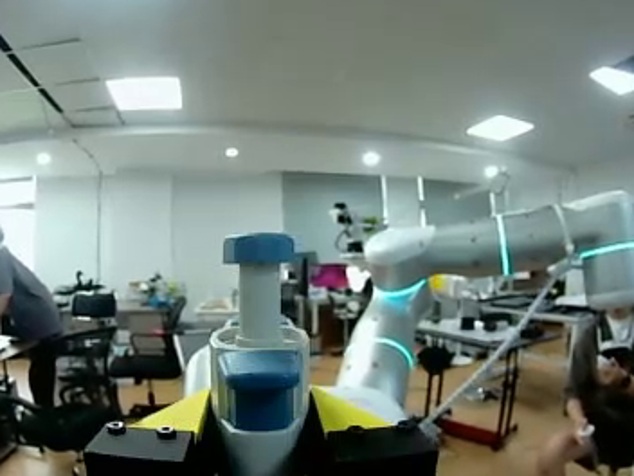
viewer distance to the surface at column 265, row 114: 3.68 metres
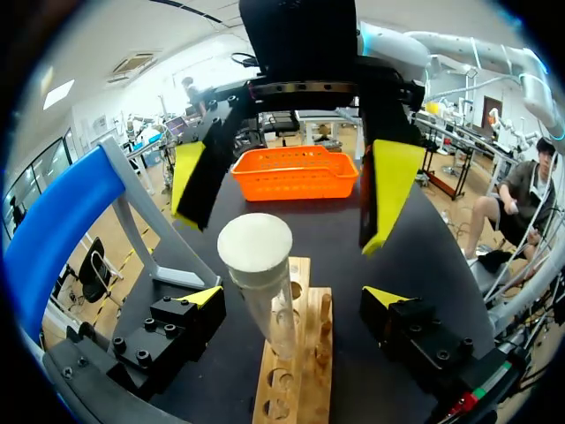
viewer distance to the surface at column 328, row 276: 0.29 metres
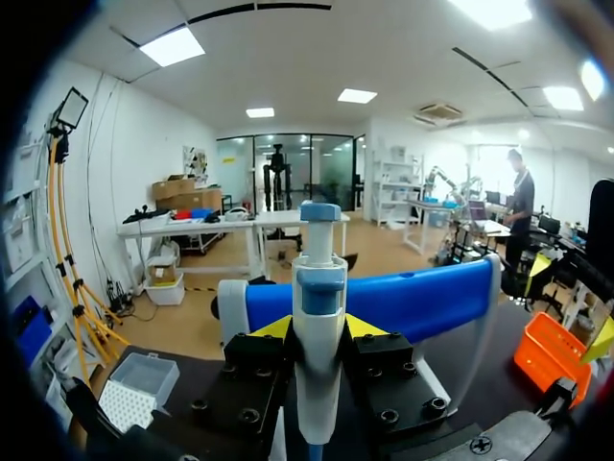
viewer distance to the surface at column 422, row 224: 4.51 metres
